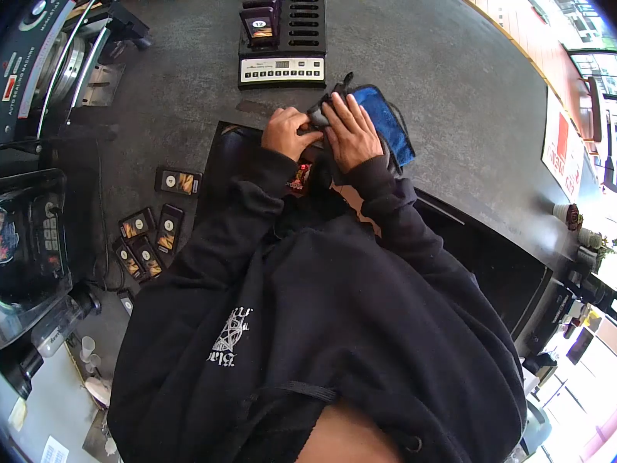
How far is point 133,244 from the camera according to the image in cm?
39.7

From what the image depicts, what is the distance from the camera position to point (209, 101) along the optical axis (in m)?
0.349

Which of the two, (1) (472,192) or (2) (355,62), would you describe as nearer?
(2) (355,62)

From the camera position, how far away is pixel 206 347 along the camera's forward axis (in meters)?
0.186

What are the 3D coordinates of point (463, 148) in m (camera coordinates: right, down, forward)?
(0.324, -0.177, 0.397)

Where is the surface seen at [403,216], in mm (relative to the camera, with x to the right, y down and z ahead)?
(144, -24, 340)

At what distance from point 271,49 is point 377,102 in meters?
0.204

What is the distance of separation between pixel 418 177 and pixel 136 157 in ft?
1.813

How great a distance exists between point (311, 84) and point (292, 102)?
0.047 m

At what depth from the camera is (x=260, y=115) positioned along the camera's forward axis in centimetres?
36.5

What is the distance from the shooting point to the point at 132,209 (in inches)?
15.04

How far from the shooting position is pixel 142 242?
399mm

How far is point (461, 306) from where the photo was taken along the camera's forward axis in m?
0.225

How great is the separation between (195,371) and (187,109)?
40.7 centimetres

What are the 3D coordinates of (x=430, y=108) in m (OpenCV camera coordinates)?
(0.237, -0.242, 0.373)

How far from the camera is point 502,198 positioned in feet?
1.418

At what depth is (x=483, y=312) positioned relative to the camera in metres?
0.222

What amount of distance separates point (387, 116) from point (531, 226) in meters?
0.559

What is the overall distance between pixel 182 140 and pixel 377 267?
0.383 m

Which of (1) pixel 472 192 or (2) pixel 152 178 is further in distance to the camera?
(1) pixel 472 192
